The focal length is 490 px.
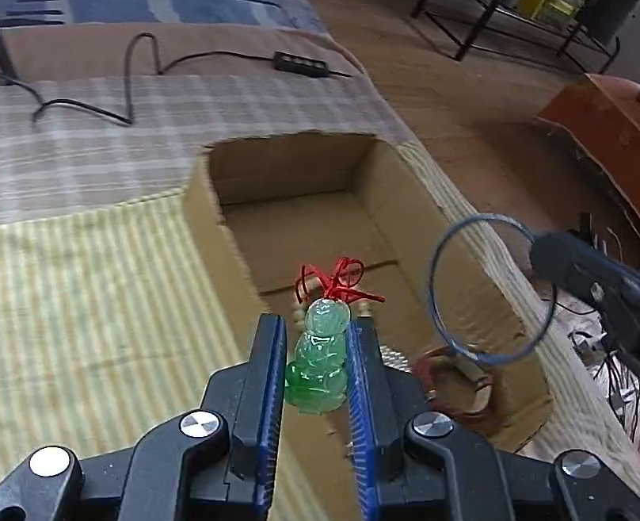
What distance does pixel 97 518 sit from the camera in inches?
2.65

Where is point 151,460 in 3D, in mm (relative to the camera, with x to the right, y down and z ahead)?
(-27, 33, 71)

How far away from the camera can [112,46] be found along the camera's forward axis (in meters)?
0.427

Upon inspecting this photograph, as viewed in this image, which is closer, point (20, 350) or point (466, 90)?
point (20, 350)

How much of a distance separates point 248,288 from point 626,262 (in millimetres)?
1464

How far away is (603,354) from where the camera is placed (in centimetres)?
94.8

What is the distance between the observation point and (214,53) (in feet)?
1.598

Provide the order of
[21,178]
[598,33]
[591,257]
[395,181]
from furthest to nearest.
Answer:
[598,33] → [395,181] → [21,178] → [591,257]

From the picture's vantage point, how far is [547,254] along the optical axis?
18.6 centimetres

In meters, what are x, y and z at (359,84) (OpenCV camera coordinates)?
(0.047, -0.206, 0.549)

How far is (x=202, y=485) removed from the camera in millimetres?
71

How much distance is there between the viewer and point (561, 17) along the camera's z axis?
1891 mm

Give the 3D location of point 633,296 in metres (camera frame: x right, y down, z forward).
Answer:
(0.108, 0.015, 0.144)

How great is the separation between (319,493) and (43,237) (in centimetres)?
23.1

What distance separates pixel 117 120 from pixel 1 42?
125 mm

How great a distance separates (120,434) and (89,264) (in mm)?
112

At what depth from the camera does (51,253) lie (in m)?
0.278

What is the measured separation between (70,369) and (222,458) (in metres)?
0.211

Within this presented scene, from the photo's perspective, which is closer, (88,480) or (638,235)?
(88,480)

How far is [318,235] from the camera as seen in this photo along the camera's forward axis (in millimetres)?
378

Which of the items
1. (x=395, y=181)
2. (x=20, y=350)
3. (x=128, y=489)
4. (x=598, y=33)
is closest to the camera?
(x=128, y=489)

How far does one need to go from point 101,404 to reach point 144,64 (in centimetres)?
33.5

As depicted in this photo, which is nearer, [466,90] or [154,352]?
[154,352]
